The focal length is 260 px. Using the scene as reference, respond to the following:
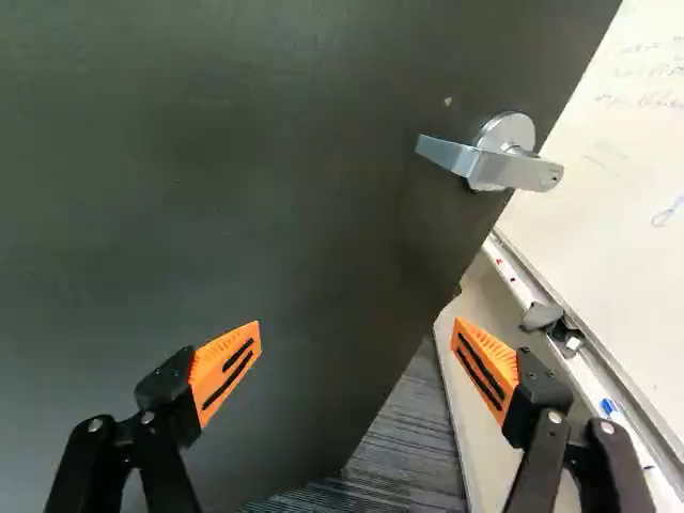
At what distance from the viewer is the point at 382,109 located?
21.5 cm

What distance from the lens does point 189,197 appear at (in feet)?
0.668

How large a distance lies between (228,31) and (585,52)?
330mm

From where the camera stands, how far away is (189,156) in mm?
188

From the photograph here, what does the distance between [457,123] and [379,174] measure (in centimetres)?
8.9

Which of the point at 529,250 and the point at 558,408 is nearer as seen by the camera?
the point at 558,408

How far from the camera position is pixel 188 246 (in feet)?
0.745

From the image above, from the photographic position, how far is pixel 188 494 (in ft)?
0.252

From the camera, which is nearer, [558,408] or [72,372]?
[558,408]

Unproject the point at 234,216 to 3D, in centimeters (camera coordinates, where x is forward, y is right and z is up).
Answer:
(22.5, -10.4, 4.5)

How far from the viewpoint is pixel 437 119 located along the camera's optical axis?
0.773 feet

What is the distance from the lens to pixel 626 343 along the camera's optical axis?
48.9 centimetres

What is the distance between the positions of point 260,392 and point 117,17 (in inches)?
17.16

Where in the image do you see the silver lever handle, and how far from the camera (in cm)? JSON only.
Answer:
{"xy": [491, 166], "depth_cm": 20.5}

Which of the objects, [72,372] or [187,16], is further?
[72,372]

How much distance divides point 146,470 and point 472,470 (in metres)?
1.143

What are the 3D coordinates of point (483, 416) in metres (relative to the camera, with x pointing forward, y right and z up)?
(0.944, 0.493, -0.557)

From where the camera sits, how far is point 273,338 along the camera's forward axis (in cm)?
33.8
